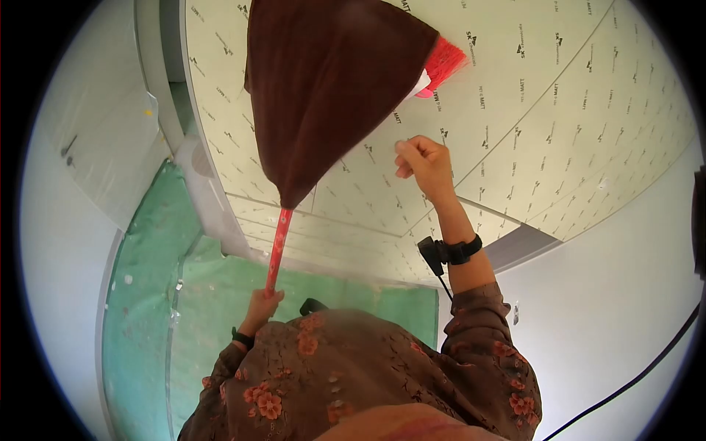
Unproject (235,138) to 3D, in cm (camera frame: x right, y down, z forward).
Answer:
(-35.4, -23.4, 51.3)

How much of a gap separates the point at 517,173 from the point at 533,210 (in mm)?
226

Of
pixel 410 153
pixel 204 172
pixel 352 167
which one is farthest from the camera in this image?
pixel 204 172

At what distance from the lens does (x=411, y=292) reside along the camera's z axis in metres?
1.558

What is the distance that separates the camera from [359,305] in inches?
57.33

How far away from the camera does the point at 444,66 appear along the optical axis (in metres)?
0.268

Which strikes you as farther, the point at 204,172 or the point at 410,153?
the point at 204,172

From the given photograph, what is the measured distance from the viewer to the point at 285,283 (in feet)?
4.560

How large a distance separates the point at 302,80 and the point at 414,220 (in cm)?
61.5

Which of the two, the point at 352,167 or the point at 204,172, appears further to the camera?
the point at 204,172

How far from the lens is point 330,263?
1.310m

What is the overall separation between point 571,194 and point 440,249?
1.894 feet

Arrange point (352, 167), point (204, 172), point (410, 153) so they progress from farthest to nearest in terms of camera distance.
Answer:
point (204, 172), point (352, 167), point (410, 153)

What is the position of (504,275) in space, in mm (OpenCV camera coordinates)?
(748, 277, 1020)

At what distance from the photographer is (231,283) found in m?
1.259

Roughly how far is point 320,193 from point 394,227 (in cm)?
30.4

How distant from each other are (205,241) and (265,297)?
1172mm

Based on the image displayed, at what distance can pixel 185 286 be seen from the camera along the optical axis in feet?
3.688

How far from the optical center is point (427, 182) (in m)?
0.324

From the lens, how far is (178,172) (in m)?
1.322

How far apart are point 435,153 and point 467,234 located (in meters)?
0.137

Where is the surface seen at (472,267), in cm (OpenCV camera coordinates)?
(17.8, 7.3, 34.1)
